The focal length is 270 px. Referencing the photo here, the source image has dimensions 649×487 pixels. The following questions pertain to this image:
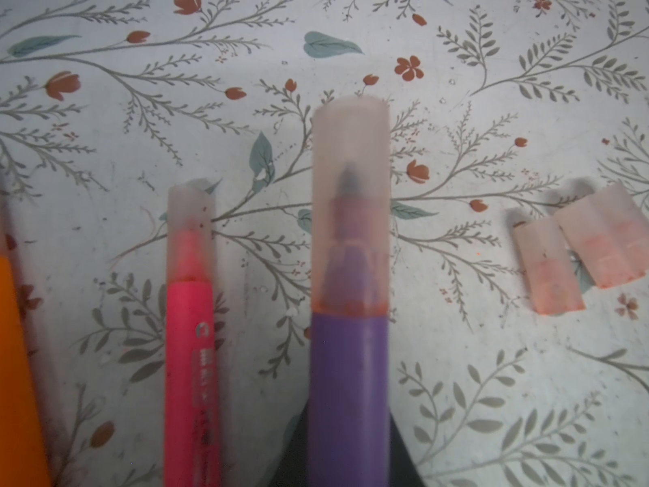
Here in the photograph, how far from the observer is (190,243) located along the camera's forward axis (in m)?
0.105

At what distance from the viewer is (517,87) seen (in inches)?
5.61

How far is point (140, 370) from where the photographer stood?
0.102 meters

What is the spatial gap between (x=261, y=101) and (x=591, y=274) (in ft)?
0.551

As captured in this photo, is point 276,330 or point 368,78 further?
point 368,78

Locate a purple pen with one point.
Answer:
[349,380]

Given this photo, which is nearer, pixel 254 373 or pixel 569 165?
pixel 254 373

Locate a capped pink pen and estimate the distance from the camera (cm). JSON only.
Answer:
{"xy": [190, 358], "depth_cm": 9.2}

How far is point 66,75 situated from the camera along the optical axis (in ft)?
0.466

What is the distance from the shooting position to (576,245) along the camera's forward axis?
4.44 inches

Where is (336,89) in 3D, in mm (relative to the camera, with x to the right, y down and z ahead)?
(7, -74, 141)

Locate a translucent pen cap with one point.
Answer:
(351, 189)

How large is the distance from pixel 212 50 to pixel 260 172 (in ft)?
0.242

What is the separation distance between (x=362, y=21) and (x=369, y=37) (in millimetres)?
12

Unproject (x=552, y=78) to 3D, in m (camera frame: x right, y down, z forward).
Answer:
(0.129, -0.087, 0.145)

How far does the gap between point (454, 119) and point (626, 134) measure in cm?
9.5

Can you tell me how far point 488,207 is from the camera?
0.398 ft

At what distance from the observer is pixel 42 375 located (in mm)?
102

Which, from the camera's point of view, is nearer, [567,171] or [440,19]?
[567,171]

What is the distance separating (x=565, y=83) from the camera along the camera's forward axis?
0.472 ft
